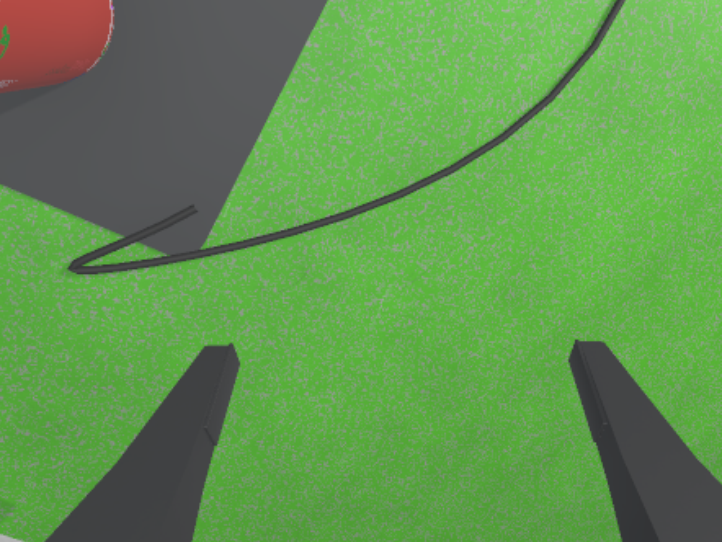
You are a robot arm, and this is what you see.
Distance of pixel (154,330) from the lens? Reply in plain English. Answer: Roughly 0.234m.
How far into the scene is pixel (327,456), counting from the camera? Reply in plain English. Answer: Roughly 0.283m from the viewpoint.
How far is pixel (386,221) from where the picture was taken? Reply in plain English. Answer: Around 0.238m.
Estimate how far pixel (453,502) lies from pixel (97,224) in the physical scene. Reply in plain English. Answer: About 0.262m apart.
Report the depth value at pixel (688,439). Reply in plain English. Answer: Approximately 0.351m.
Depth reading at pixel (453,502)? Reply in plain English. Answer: 0.320m.
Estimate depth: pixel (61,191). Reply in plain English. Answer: It's roughly 0.205m from the lens.
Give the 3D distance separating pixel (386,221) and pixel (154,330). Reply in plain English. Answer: Estimated: 0.116m.
